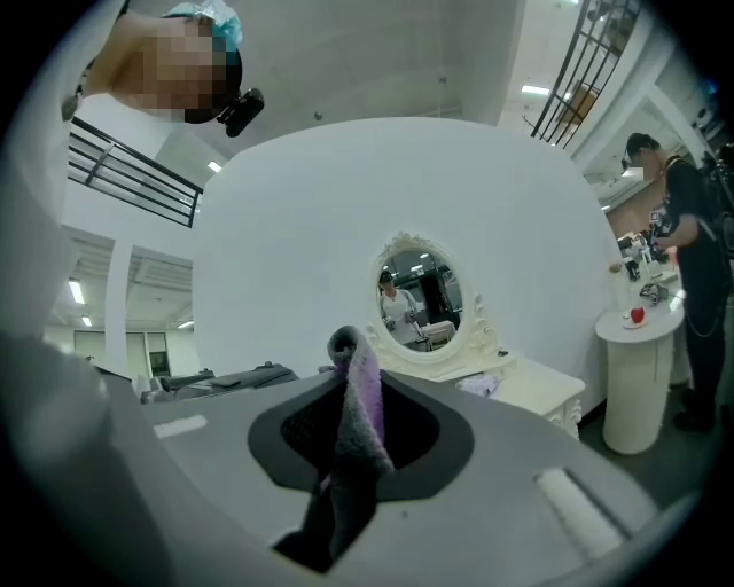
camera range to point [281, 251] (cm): 117.9
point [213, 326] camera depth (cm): 133.7
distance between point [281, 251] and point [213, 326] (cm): 107.3
